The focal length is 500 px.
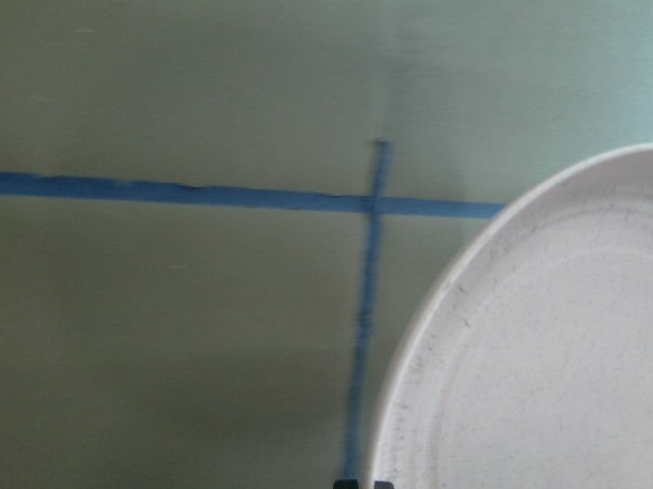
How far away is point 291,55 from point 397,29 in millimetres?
64

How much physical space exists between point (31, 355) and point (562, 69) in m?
0.342

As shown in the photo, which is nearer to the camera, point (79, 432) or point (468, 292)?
point (468, 292)

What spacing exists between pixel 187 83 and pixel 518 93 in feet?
0.655

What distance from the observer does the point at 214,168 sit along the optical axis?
242mm

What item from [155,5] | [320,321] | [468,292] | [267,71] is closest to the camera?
[468,292]

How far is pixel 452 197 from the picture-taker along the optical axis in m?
0.296

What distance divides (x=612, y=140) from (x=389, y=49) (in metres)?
0.182

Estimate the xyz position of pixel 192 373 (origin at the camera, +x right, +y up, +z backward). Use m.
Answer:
(-0.066, -0.064, -0.247)

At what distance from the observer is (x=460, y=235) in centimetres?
30.0

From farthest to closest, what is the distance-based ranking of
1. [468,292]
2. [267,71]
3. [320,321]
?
[320,321]
[267,71]
[468,292]

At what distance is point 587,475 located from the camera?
0.209 metres

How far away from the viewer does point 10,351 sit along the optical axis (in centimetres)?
21.5

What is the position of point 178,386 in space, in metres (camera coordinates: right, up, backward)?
(-0.073, -0.070, -0.245)

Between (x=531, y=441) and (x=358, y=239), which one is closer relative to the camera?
(x=531, y=441)

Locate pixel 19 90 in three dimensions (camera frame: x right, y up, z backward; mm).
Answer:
(-129, 65, -209)

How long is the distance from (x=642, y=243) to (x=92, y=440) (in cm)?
26.4

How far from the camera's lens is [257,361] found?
0.259m

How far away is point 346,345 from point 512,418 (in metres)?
0.102

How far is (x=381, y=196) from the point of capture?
0.277 m

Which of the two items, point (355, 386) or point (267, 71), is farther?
point (355, 386)

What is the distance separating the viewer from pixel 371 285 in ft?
0.918

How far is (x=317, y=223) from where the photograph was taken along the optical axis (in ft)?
0.869
